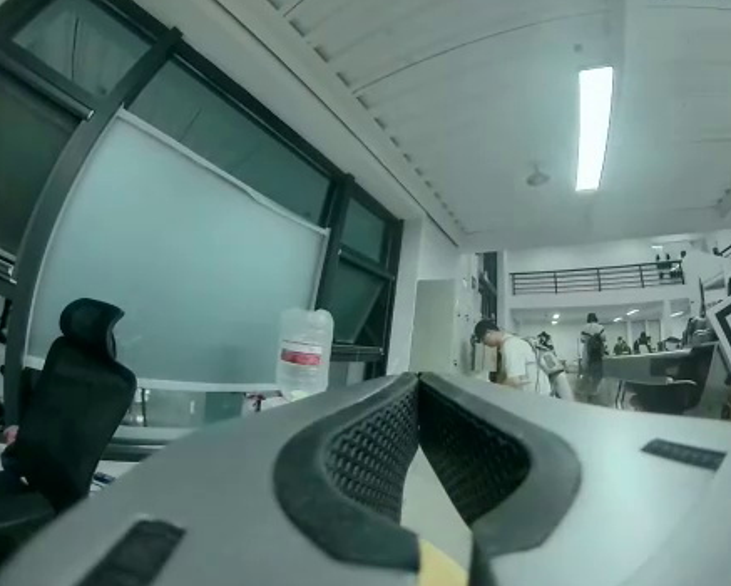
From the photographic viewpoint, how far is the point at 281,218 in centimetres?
170.7

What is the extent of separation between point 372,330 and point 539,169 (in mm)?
2115

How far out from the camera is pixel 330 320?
51.90 inches

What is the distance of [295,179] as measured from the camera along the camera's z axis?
184.6 cm

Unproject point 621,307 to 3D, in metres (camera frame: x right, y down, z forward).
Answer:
(7.677, 0.757, 5.455)

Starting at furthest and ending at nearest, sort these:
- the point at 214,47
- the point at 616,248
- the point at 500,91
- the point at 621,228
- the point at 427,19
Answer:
the point at 616,248 > the point at 621,228 > the point at 500,91 > the point at 214,47 > the point at 427,19

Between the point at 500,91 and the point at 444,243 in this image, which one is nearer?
the point at 500,91

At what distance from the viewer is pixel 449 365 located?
2122mm

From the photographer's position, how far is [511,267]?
7.160 metres

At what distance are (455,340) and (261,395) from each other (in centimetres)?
165.4

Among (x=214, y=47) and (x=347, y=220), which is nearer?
(x=214, y=47)

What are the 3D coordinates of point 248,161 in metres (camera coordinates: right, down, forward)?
(-0.823, -0.858, 1.535)

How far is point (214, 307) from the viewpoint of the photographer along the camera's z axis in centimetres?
140.2

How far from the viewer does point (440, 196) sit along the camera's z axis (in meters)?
2.653

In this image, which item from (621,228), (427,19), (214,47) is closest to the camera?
(427,19)

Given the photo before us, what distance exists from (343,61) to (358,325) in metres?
2.280

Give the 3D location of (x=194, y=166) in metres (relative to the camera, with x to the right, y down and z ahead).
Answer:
(-0.993, -0.669, 1.220)

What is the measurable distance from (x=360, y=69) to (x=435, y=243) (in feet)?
6.685

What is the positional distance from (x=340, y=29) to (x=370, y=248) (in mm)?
1940

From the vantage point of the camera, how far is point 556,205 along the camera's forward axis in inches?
89.65

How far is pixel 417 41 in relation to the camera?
1030 millimetres

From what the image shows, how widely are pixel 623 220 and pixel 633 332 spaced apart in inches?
263.47

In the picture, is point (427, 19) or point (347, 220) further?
point (347, 220)
